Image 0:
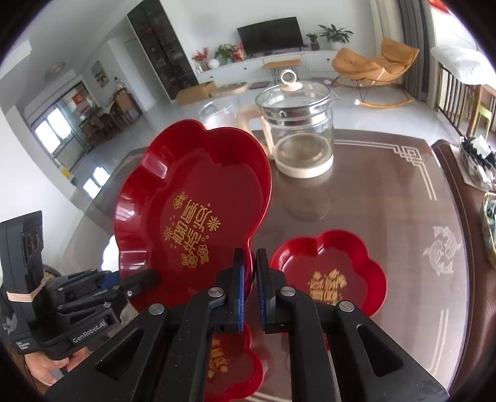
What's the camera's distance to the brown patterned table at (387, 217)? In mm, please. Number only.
287
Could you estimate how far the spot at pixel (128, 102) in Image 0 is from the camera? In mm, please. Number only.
3270
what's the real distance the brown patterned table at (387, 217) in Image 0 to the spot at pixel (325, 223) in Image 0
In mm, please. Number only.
128
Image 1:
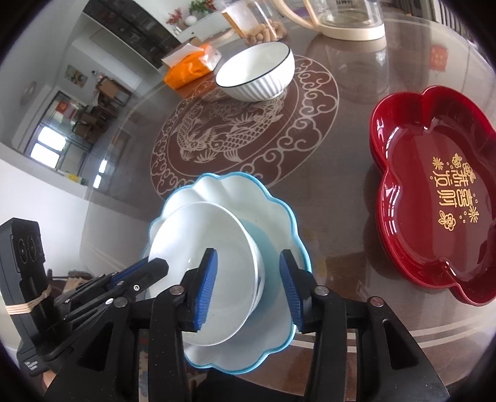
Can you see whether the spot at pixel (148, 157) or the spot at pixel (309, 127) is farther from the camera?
spot at pixel (148, 157)
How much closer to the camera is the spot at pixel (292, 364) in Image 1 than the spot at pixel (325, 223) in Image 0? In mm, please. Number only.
200
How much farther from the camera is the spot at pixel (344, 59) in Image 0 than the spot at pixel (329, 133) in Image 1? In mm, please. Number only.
1088
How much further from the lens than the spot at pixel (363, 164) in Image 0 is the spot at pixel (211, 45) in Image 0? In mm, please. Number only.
1774
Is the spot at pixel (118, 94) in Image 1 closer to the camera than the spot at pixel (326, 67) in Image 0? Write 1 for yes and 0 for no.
0
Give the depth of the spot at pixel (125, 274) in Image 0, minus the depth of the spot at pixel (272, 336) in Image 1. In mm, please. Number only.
61
